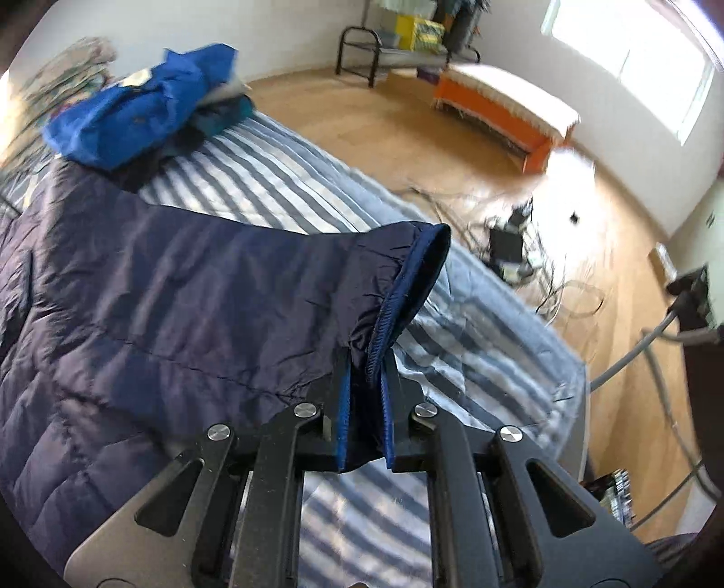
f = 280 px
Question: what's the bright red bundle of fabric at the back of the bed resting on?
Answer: it's bright blue, not red, and it's on some darker fabric

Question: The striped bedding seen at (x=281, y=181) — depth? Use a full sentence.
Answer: In this image, the depth of the striped bedding seen at (x=281, y=181) is roughly 11.3 inches.

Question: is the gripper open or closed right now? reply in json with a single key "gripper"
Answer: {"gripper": "closed"}

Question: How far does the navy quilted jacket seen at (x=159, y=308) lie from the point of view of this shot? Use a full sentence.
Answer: The estimated depth of the navy quilted jacket seen at (x=159, y=308) from the camera is 6.7 inches.

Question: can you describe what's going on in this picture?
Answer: a robot gripper is pinching the end of a dark navy sleeve that's stretched out over a bed with striped bedding. a bright blue bundle of fabric sits further back on the bed. past it there's a wood-look floor with a tangle of cables, an orange piece of furniture with a pale top, and a bright window.

